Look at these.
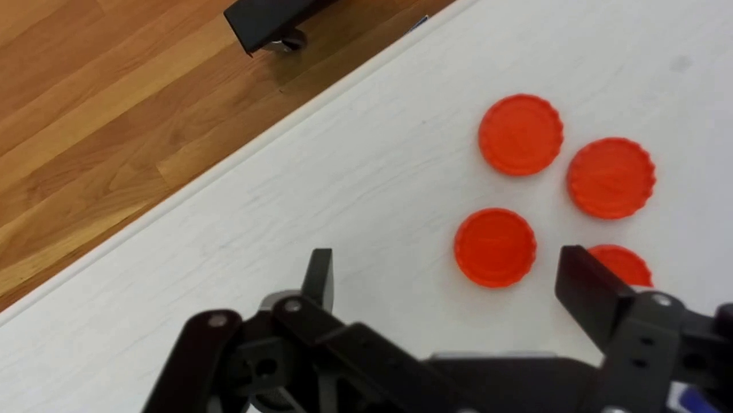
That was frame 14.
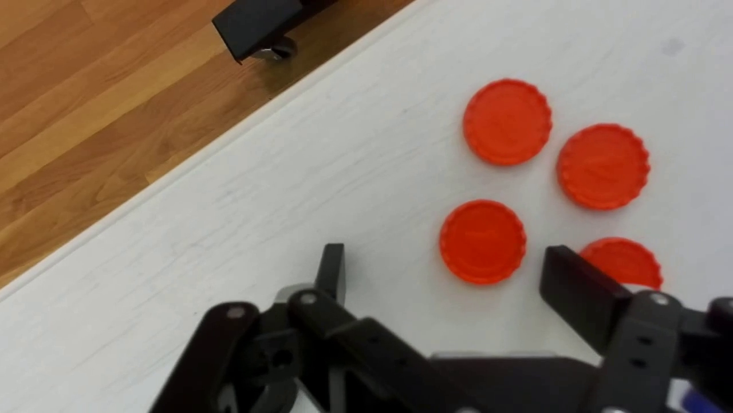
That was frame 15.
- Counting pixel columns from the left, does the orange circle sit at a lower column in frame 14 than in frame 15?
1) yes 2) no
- 2
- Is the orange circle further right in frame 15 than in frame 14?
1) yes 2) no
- 2
